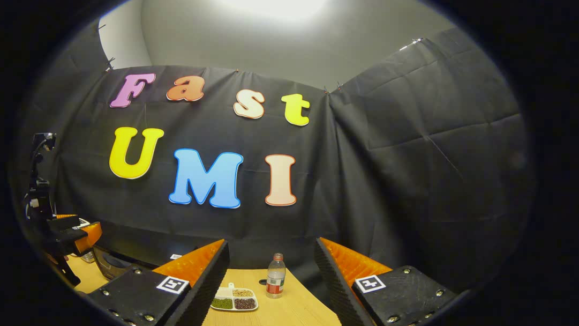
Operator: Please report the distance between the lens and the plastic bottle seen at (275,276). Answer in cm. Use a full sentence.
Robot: The estimated depth of the plastic bottle seen at (275,276) from the camera is 45.2 cm.
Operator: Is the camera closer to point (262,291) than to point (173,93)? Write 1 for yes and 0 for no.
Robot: 1
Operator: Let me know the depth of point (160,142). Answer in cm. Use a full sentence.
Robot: Point (160,142) has a depth from the camera of 72.1 cm.
